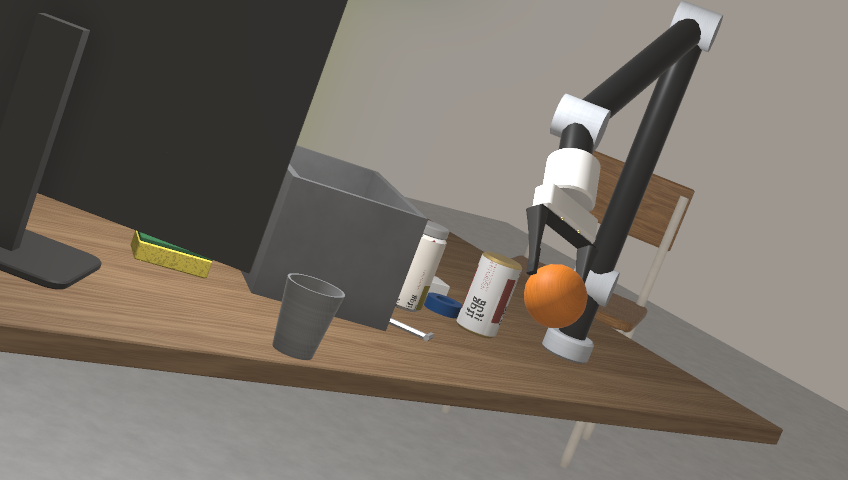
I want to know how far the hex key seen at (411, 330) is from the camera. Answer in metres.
1.88 m
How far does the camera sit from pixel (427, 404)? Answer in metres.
3.87 m
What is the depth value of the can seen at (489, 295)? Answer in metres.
2.01 m
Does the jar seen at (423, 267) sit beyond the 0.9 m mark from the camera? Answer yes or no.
yes
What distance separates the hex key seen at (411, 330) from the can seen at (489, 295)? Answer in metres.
0.18 m
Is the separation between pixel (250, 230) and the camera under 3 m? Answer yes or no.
yes
